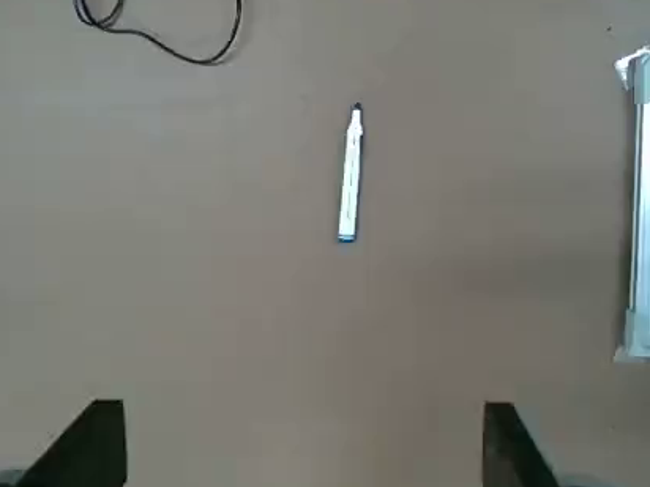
From where this photo was taken, how far away is the marker at column 349, row 175 (m)? Answer: 0.598
In this picture, how far from the camera is the surface at column 428, row 437 (m)? Answer: 0.647
If I'm looking through this camera, how far away is the surface at column 204, row 24 (m)? Answer: 0.588
Please tell me the depth of the surface at column 245, row 180 as seen from the camera. Report lengths in m. Answer: 0.612
